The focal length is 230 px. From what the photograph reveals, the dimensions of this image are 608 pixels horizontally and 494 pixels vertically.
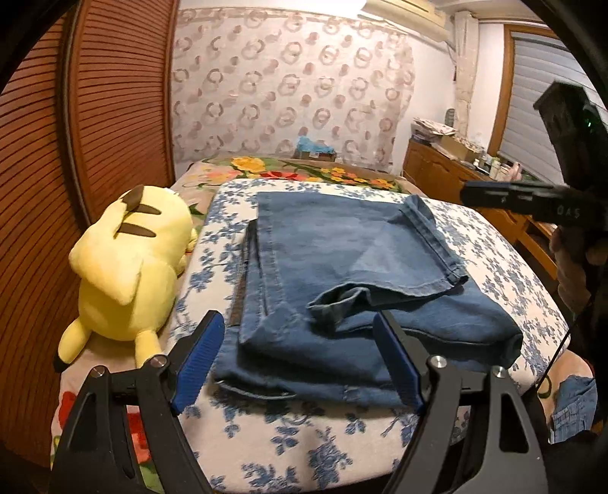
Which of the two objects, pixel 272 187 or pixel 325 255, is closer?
pixel 325 255

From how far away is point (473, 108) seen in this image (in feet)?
4.581

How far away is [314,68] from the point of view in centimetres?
151.0

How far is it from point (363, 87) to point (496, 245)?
1.911 m

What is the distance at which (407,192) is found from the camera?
1.295 meters

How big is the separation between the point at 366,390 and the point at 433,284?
0.405ft

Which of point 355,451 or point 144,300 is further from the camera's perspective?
point 144,300

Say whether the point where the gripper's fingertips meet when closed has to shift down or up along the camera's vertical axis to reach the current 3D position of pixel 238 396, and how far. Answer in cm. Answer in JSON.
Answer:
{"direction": "down", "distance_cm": 6.7}

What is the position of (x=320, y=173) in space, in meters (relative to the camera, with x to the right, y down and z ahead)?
(0.133, -0.477, 1.292)

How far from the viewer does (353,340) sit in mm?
146

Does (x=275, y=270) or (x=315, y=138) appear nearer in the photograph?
(x=275, y=270)

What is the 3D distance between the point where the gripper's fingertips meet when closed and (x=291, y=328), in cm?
2.0

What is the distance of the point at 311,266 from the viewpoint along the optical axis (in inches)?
8.40

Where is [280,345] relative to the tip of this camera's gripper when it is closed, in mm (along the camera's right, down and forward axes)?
(-10, 20, 8)

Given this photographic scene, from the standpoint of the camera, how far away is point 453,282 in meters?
0.199

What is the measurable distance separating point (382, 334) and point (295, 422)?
9.8 cm

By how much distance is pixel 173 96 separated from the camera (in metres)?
1.460

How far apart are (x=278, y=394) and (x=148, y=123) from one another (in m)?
1.067

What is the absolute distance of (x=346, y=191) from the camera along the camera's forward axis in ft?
1.407

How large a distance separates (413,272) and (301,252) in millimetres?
114

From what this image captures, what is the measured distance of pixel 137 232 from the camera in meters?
0.408

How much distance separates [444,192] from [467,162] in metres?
0.338

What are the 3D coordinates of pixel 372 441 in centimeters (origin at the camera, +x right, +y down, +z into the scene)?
(5.4, 13.3, 12.4)

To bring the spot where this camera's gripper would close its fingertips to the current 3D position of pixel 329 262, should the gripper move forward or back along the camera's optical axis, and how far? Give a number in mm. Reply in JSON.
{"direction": "forward", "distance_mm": 88}

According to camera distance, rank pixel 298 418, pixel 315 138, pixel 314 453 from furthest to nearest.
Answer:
pixel 315 138 → pixel 298 418 → pixel 314 453

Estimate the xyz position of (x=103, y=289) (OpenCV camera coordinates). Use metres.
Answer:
(-0.311, 0.054, 0.282)

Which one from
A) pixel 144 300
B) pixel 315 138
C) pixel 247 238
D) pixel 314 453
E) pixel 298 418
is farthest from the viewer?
pixel 315 138
